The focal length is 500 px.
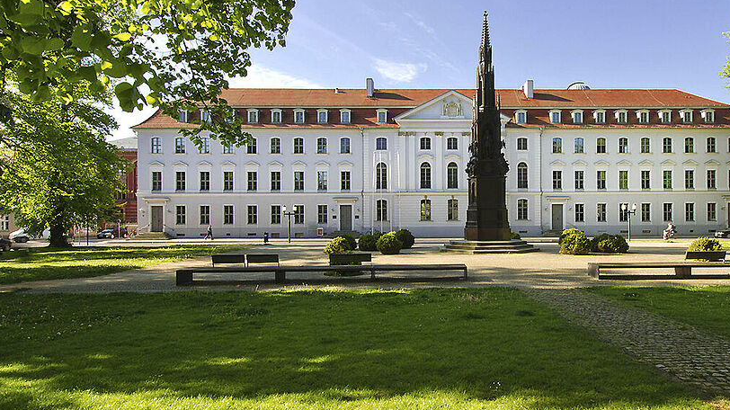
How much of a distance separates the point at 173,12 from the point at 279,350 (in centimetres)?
510

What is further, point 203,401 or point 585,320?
point 585,320

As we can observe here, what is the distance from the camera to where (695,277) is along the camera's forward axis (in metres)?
13.4

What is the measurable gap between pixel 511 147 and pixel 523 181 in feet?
10.7

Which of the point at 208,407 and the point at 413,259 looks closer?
the point at 208,407

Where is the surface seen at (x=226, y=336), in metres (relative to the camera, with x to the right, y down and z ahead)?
(-1.96, 1.89, 7.76)

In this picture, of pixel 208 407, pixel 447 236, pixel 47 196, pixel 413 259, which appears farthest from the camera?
pixel 447 236

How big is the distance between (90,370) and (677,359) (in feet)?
22.8

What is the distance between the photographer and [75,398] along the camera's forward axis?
5371 millimetres

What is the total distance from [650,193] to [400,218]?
2344 cm

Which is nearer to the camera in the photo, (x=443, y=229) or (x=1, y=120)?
(x=1, y=120)

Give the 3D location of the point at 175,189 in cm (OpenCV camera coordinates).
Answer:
(-1685, -159, 4808)

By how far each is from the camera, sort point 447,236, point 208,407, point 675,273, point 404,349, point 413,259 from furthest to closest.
1. point 447,236
2. point 413,259
3. point 675,273
4. point 404,349
5. point 208,407

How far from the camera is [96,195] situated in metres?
29.4

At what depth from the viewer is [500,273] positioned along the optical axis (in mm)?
15237

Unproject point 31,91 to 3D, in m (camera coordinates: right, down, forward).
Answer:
(-2.65, -0.93, 4.35)

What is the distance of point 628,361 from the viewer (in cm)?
575

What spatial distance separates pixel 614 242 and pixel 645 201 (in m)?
26.0

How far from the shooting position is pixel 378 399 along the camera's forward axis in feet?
16.1

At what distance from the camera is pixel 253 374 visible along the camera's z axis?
585 centimetres

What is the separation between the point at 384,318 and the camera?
341 inches

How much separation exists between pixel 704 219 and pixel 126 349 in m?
49.9

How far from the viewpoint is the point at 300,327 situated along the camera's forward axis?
26.8ft
